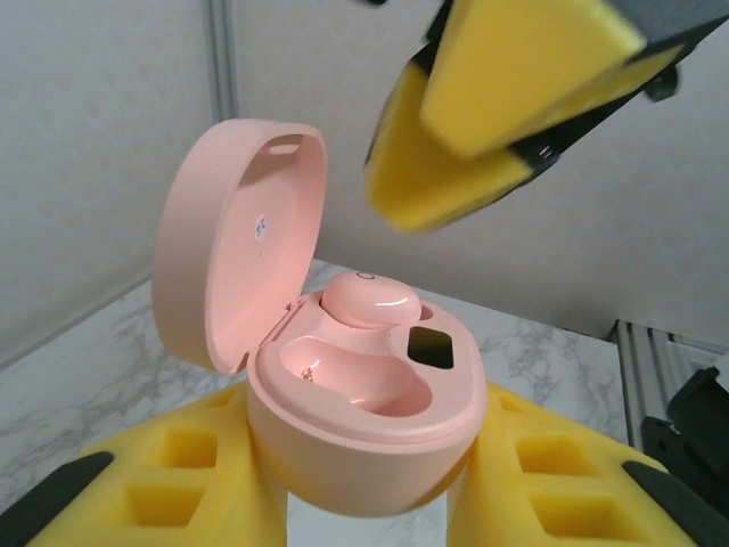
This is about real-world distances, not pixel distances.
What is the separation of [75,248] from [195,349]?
26.08 inches

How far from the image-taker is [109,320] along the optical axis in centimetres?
61.7

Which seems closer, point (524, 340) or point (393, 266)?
point (524, 340)

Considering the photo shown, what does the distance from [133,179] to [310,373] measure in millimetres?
700

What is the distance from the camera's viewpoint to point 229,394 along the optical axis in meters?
0.080

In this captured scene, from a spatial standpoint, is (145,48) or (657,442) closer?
(657,442)

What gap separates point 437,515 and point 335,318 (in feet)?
1.309

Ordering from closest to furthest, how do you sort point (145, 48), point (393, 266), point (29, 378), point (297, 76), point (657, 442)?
point (657, 442) < point (29, 378) < point (145, 48) < point (297, 76) < point (393, 266)

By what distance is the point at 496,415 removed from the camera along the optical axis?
0.234 ft

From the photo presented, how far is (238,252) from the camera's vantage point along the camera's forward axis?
82mm

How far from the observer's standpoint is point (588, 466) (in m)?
0.061

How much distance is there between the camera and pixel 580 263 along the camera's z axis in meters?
0.689

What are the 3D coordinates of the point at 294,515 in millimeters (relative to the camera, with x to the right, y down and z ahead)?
(-62, 223, 405)

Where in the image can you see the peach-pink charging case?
(365, 438)

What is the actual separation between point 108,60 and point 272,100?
264mm

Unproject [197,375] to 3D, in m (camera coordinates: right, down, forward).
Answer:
(-0.202, 0.126, 0.544)

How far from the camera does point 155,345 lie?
0.582 meters

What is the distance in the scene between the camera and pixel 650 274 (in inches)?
25.82
